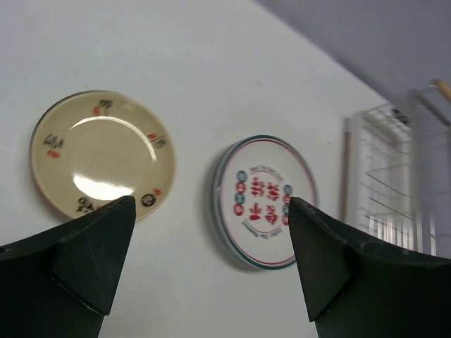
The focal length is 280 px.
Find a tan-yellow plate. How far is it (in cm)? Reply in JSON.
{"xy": [102, 149], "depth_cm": 31.7}
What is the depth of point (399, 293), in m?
0.06
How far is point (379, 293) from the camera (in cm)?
6.3
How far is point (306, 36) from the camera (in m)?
0.60
